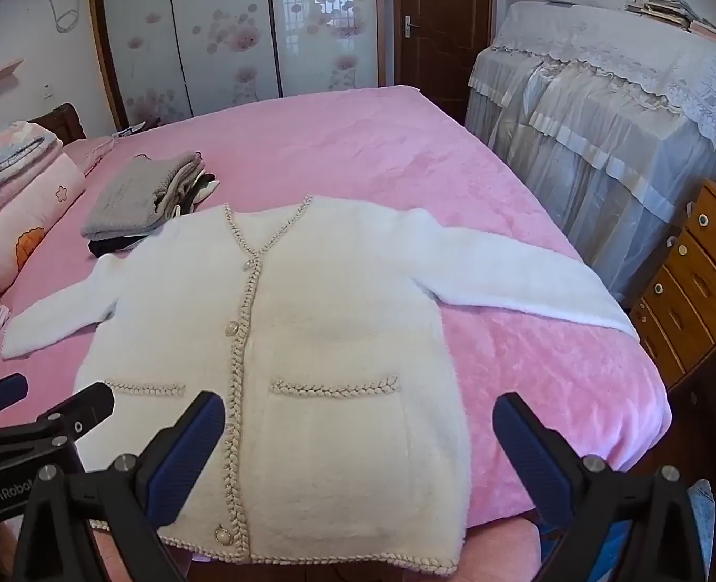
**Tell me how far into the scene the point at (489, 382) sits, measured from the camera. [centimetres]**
Approximately 34.0 centimetres.

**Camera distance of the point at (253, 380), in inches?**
Roughly 13.7 inches from the viewpoint.

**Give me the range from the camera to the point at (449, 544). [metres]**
0.229 metres or so.

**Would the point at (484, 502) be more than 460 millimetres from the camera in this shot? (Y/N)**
N

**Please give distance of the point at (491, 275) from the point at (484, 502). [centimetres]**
Roughly 30.8 centimetres.

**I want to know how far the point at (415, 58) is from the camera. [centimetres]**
It's 229.5 centimetres away.

